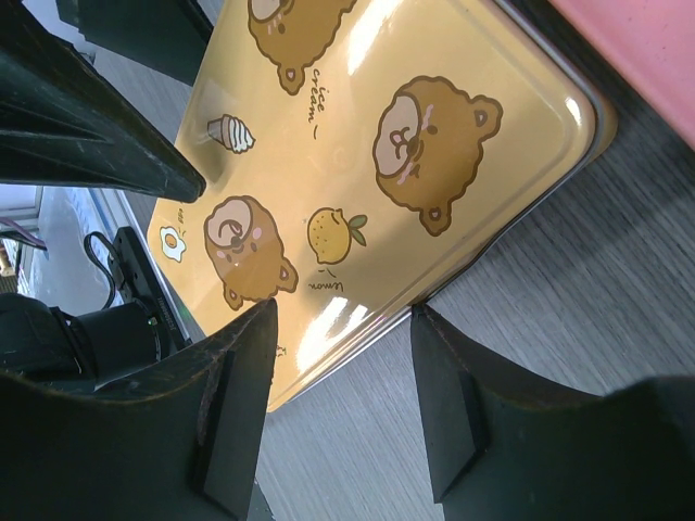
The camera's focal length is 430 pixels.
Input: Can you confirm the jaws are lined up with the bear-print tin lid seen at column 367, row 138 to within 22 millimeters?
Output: No.
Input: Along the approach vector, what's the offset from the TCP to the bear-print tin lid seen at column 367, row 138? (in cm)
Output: Approx. 2.5 centimeters.
